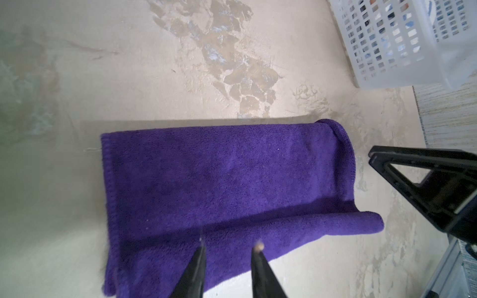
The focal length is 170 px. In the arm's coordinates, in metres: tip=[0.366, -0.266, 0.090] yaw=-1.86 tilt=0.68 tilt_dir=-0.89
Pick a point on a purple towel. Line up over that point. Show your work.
Purple towel: pixel (236, 186)
Going straight down, the gripper lands at: (197, 209)
Gap right in the picture: about 0.041 m
Gap up in the picture: about 0.015 m
Picture right, in the arm's axes = (cos(yaw), sin(yaw)) = (cos(-1.86), sin(-1.86)) = (-0.285, -0.958)
Picture up, in the arm's axes = (-sin(yaw), cos(yaw)) = (0.958, -0.285)
Move = gap right * picture right + gap up * picture up = 0.041 * (-0.285, -0.958) + 0.015 * (0.958, -0.285) = (0.003, -0.044) m
Goal = tip + move = (0.366, -0.266) + (0.003, -0.044) = (0.369, -0.310) m
Distance to move = sqrt(0.003^2 + (-0.044)^2) = 0.044 m
Lined up before moving (within 0.02 m)? 0.044 >= 0.02, so no
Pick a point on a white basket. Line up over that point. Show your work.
White basket: pixel (403, 51)
Going straight down, the gripper lands at: (197, 209)
Gap right in the picture: about 0.267 m
Gap up in the picture: about 0.178 m
Picture right, in the arm's axes = (cos(yaw), sin(yaw)) = (cos(-1.86), sin(-1.86)) = (-0.285, -0.958)
Picture up, in the arm's axes = (-sin(yaw), cos(yaw)) = (0.958, -0.285)
Move = gap right * picture right + gap up * picture up = 0.267 * (-0.285, -0.958) + 0.178 * (0.958, -0.285) = (0.094, -0.307) m
Goal = tip + move = (0.366, -0.266) + (0.094, -0.307) = (0.460, -0.573) m
Distance to move = sqrt(0.094^2 + (-0.307)^2) = 0.321 m
Lined up before moving (within 0.02 m)? 0.321 >= 0.02, so no
